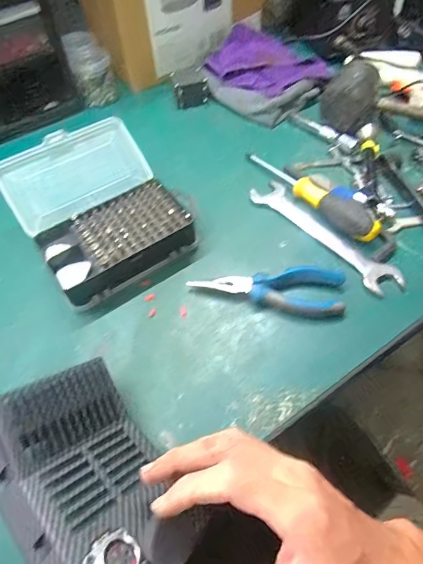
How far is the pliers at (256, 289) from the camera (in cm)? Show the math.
Edges: (186, 284), (343, 284)
Real span across the view ≈ 16.1 cm
Apparent span = 343 − 186 = 157 px
Focal length ≈ 380 px
Distance = focal length × real span ÷ apparent span = 380 × 16.1 ÷ 157 = 39.0 cm
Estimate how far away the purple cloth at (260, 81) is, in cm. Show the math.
Edges: (211, 53), (310, 102)
Real span across the view ≈ 17.7 cm
Apparent span = √((310 − 211)² + (102 − 53)²) = 110 px
Distance = focal length × real span ÷ apparent span = 380 × 17.7 ÷ 110 = 61.1 cm
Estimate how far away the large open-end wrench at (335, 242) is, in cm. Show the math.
Edges: (269, 192), (403, 289)
Real span across the view ≈ 19.4 cm
Apparent span = √((403 − 269)² + (289 − 192)²) = 165 px
Distance = focal length × real span ÷ apparent span = 380 × 19.4 ÷ 165 = 44.7 cm
